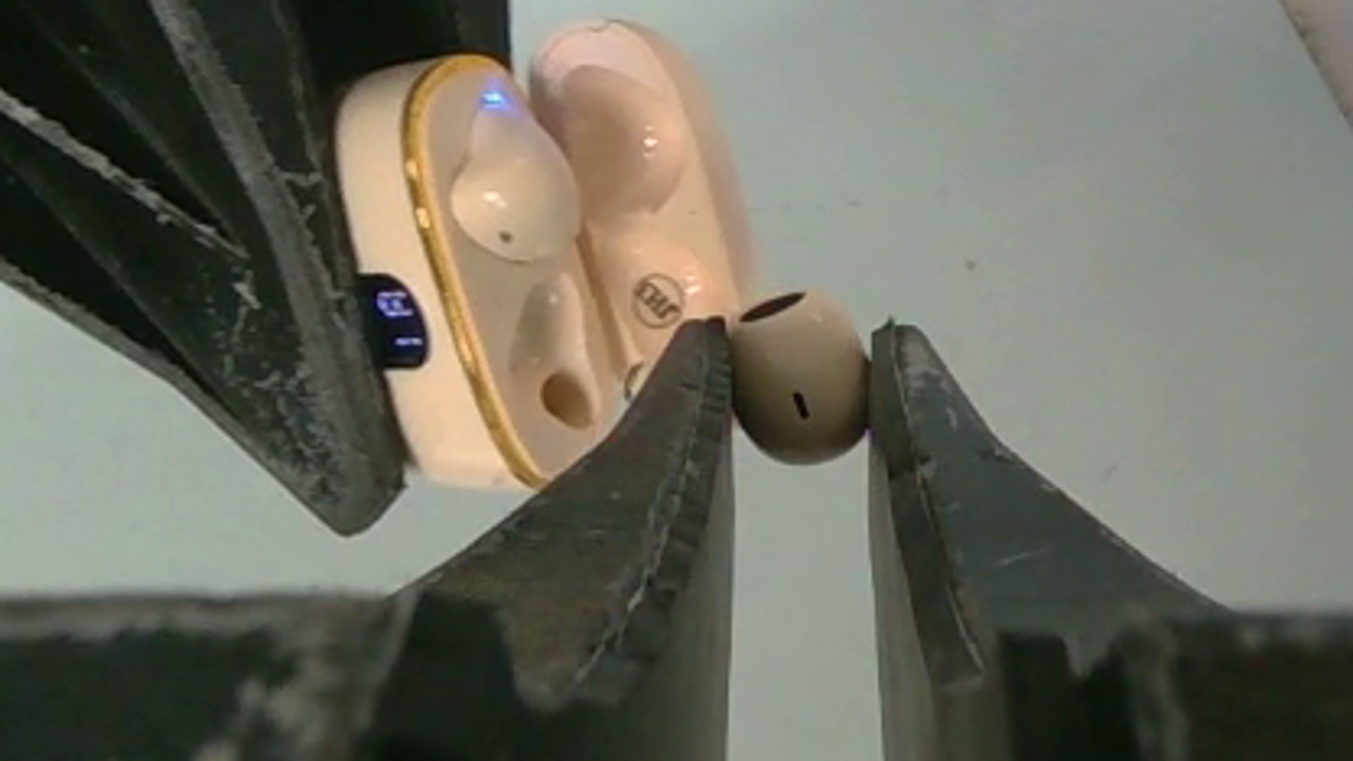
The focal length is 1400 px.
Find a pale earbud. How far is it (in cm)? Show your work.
Pixel: (795, 336)
Endpoints: (800, 294), (800, 463)
Size in pixels = 463 - 294 = 169 px
Actual size ~ 1.7 cm
Depth = focal length * actual size / size in pixels = 1400 * 1.7 / 169 = 14.1 cm
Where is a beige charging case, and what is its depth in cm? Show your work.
Pixel: (554, 326)
Endpoints: (409, 291), (745, 211)
Size in pixels = sqrt((745 - 409)**2 + (291 - 211)**2) = 345 px
Actual size ~ 4.1 cm
Depth = focal length * actual size / size in pixels = 1400 * 4.1 / 345 = 16.6 cm
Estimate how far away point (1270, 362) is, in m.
0.65
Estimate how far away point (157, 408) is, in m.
0.44
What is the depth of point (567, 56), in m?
0.17
